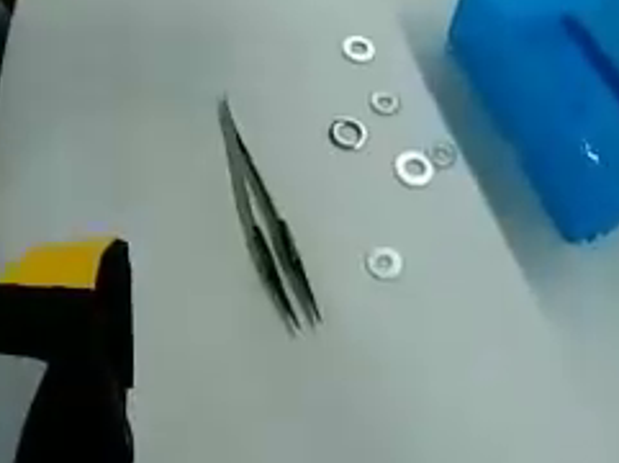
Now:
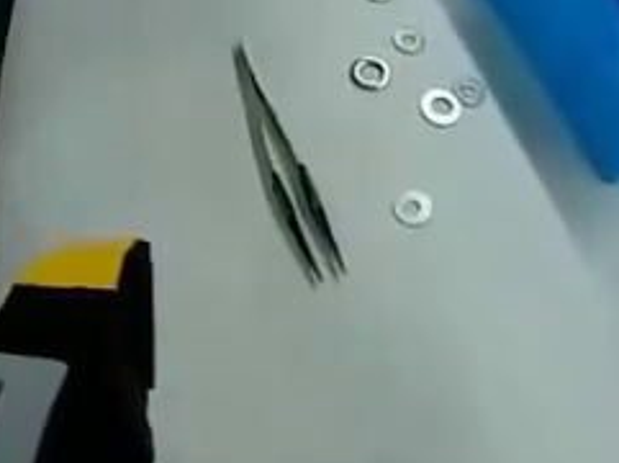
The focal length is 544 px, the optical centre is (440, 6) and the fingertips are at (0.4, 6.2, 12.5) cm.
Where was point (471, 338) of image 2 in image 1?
[438, 384]
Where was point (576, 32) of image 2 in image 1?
[546, 102]
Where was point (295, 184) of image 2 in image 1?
[275, 238]
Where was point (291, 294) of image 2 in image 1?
[270, 339]
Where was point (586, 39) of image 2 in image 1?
[556, 106]
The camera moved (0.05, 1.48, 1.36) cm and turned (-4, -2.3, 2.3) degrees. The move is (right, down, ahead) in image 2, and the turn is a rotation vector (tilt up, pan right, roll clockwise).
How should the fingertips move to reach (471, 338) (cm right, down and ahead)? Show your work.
Same point in image 1: (438, 384)
Lens distortion: too large to triangulate
Estimated depth ~ 17.6 cm
Right of the camera ~ 1.2 cm
Down from the camera ~ 12.4 cm
Offset = (right, down, depth) - fingertips = (1.2, 12.4, 17.6) - (0.4, 6.2, 12.5) = (0.8, 6.2, 5.1) cm
Between the fingers? no
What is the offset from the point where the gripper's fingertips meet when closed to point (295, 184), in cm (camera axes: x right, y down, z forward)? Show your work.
Same point in image 1: (275, 238)
Lens distortion: too large to triangulate
Estimated depth ~ 20.9 cm
Right of the camera ~ -5.9 cm
Down from the camera ~ 7.3 cm
Offset = (right, down, depth) - fingertips = (-5.9, 7.3, 20.9) - (0.4, 6.2, 12.5) = (-6.3, 1.1, 8.4) cm
Between the fingers? no
